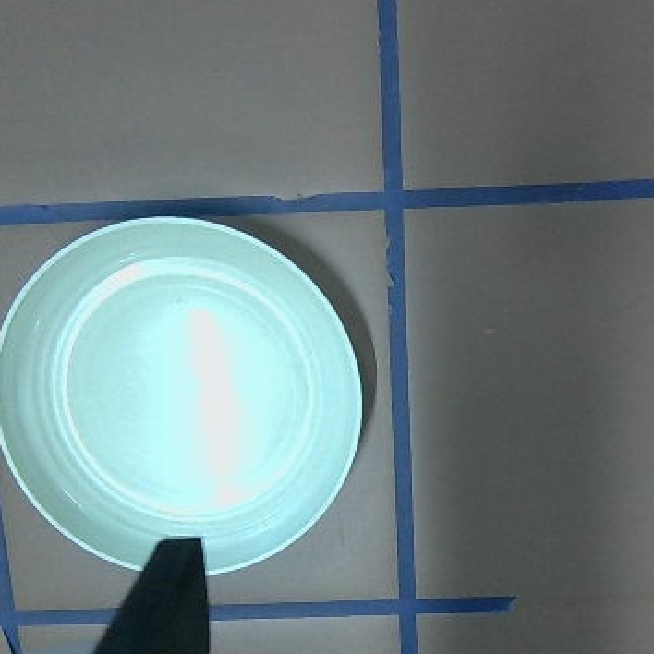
**Is the pale mint plate at (176, 396) inside 60 centimeters of the manipulator's finger tips? Write 1 for yes and 0 for no.**
1

